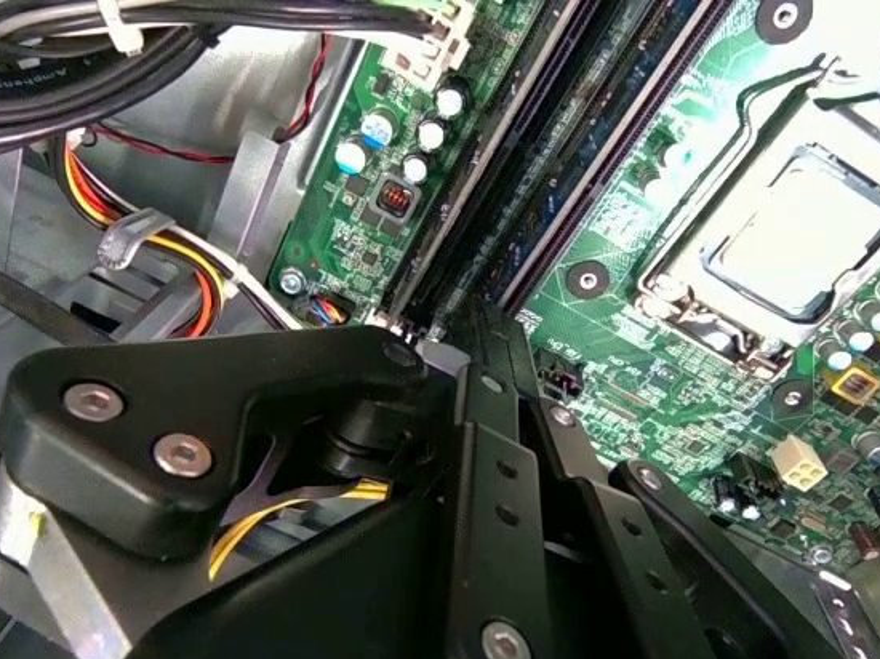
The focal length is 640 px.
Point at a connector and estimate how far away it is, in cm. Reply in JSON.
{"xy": [802, 471], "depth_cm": 19.3}
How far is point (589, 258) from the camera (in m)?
0.176
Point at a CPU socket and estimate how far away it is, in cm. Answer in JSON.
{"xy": [813, 199], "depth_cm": 15.6}
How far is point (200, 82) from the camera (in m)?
0.175
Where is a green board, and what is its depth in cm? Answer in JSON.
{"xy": [663, 403], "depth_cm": 19.9}
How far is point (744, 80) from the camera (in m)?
0.148
